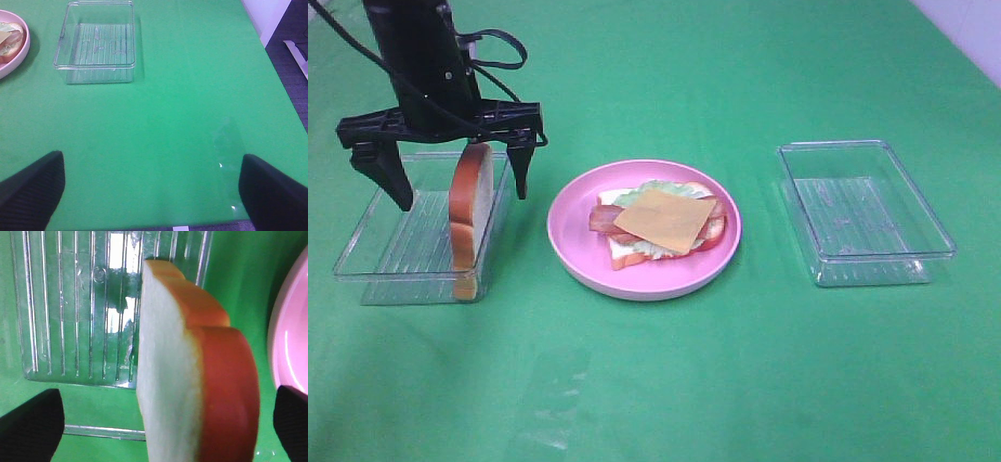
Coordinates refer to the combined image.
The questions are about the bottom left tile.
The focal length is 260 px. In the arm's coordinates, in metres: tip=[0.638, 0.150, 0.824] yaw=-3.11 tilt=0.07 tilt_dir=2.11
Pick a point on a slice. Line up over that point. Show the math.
Slice: pixel (180, 395)
Spot straight below the gripper: (168, 405)
Gap right in the picture ≈ 0.003 m
Gap up in the picture ≈ 0.024 m
Picture right, in the arm's axes = (cos(yaw), sin(yaw)) = (cos(-3.11), sin(-3.11)) = (-1.000, -0.032)
Picture up, in the arm's axes = (-sin(yaw), cos(yaw)) = (0.032, -1.000)
Move = gap right * picture right + gap up * picture up = 0.003 * (-1.000, -0.032) + 0.024 * (0.032, -1.000) = (-0.002, -0.024) m
Target = tip + move = (0.638, 0.150) + (-0.002, -0.024) = (0.636, 0.126) m
Distance to move = sqrt((-0.002)^2 + (-0.024)^2) = 0.024 m
Lined up before the move (within 0.02 m)? 0.024 >= 0.02, so no
